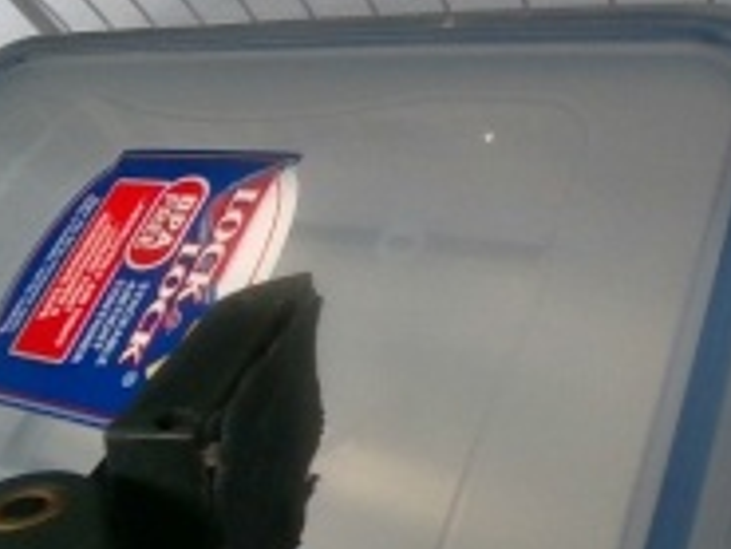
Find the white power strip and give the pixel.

not in the image

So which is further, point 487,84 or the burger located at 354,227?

not in the image

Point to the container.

432,325

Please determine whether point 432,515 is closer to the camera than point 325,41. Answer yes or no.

yes

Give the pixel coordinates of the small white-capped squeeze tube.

not visible

